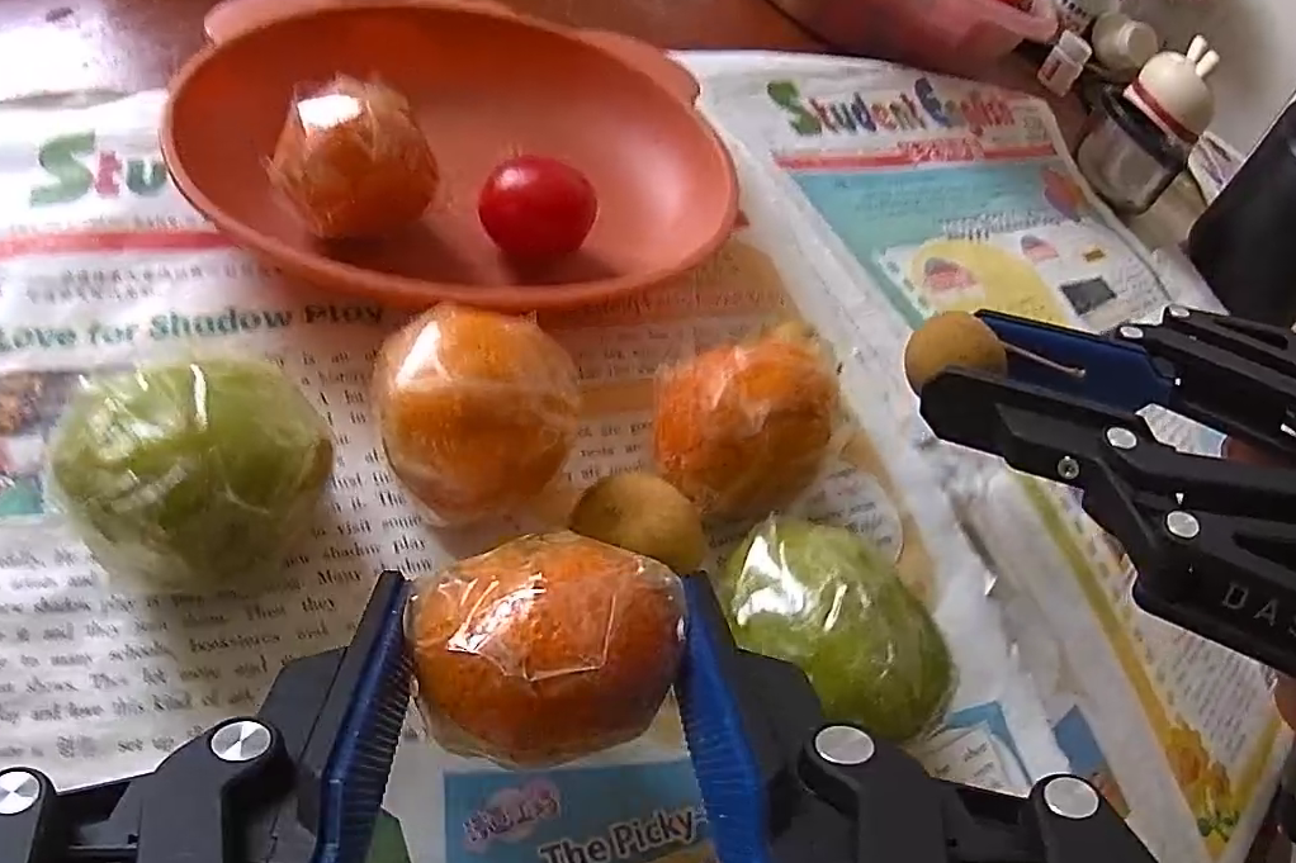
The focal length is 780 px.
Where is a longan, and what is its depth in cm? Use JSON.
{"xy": [638, 515], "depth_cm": 14.5}
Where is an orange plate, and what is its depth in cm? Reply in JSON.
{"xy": [642, 107], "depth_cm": 23.4}
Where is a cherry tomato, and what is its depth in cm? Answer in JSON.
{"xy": [535, 207], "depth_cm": 18.9}
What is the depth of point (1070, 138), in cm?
40.7
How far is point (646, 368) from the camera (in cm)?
19.6
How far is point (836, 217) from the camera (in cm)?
26.0
